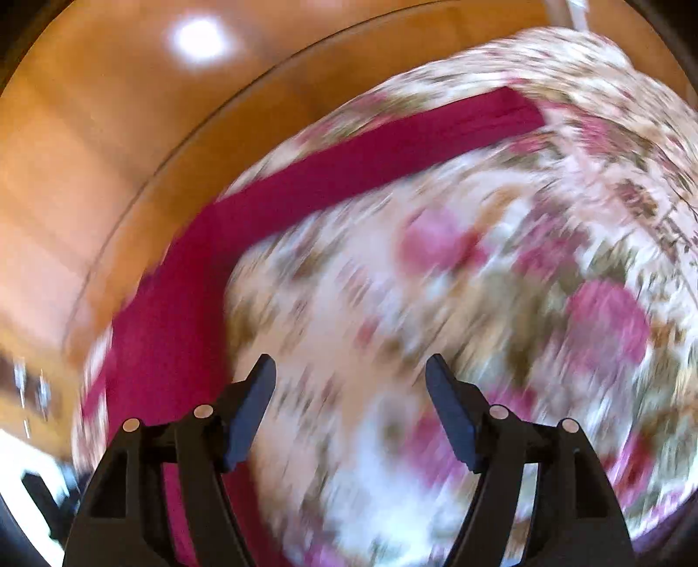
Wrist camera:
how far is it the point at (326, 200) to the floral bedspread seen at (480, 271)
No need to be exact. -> 18 cm
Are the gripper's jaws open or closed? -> The gripper's jaws are open, with a wide gap between them.
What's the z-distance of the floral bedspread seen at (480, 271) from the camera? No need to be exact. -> 15 cm
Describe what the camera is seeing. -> The view is tilted and a little blurred, looking over a large spread of pale fabric with pink and green printed on it. A plain dark pink cloth with a long strip reaching out lies on top of it, and a shiny brown wooden surface curves behind. Two black gripper fingers come in from the bottom edge.
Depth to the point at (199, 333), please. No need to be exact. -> 25 cm
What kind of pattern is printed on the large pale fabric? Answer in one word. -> Floral
